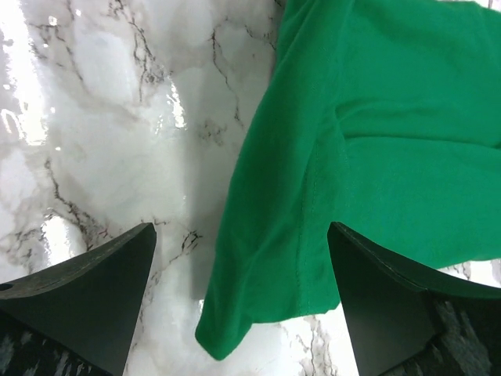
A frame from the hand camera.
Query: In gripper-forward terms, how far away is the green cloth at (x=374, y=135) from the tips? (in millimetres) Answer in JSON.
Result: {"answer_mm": 76}
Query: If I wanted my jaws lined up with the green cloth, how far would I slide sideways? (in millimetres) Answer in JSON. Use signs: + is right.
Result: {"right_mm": 87}
